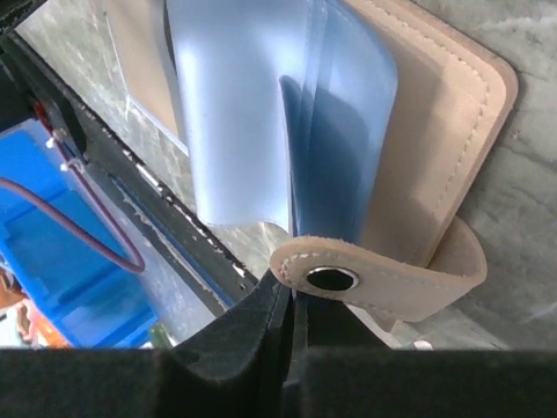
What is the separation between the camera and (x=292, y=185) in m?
0.14

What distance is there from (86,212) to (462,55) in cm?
64.8

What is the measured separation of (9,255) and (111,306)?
0.14 meters

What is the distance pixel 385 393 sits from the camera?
31 millimetres

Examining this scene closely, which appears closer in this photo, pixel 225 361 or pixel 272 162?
pixel 225 361

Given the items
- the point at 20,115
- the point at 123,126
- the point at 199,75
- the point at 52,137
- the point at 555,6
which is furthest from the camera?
the point at 52,137

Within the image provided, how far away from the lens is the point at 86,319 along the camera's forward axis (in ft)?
2.15

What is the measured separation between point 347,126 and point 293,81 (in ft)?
0.07

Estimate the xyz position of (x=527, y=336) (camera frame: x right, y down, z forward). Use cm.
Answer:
(5.9, 3.0, 11.4)

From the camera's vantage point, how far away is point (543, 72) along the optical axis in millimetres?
75

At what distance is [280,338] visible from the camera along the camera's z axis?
86 mm

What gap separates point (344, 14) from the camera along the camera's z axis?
0.10 meters

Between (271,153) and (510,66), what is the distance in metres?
0.08

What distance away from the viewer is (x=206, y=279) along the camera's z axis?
348 millimetres

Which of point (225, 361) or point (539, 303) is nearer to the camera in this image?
point (225, 361)

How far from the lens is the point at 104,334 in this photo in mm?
705

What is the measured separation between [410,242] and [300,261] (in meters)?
0.04

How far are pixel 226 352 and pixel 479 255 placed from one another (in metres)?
0.06

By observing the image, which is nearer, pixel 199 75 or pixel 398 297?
pixel 398 297

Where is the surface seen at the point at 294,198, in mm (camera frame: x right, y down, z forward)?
(5, -3, 136)

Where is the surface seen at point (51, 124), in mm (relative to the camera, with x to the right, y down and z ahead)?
(-203, -76, 466)

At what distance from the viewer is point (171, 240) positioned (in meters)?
0.37

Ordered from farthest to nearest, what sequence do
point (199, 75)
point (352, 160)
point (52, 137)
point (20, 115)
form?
1. point (52, 137)
2. point (20, 115)
3. point (199, 75)
4. point (352, 160)
